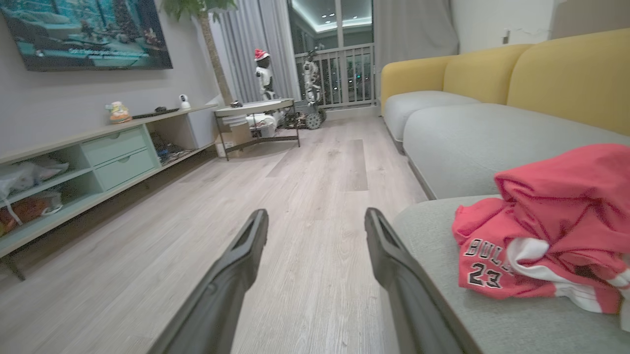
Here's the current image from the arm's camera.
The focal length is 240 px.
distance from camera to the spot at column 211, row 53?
2.68 m
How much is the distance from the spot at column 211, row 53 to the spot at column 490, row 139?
2.83 m
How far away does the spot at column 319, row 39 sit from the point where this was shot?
3.72 m
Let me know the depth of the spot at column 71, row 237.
1.37 m
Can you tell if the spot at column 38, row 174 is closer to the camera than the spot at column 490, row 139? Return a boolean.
False
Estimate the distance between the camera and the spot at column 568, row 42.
1.10 m
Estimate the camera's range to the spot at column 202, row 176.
2.07 m
